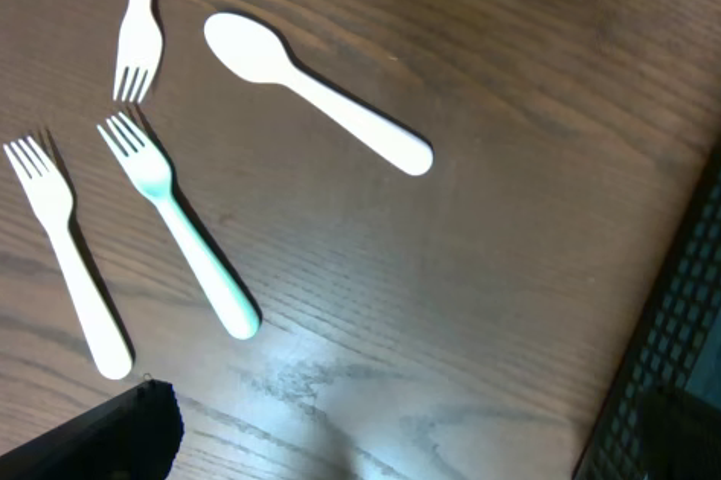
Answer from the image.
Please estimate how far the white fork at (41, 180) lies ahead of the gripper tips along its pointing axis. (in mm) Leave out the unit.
224
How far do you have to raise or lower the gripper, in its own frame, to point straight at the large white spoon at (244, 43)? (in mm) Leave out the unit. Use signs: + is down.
-44
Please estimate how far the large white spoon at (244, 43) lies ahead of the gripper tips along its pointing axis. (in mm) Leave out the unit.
256
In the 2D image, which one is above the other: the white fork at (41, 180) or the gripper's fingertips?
the white fork at (41, 180)
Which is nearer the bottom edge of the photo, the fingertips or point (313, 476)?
point (313, 476)
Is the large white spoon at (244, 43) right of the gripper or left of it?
left
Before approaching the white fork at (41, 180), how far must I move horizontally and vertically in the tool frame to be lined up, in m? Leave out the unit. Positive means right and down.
(-0.230, 0.035)
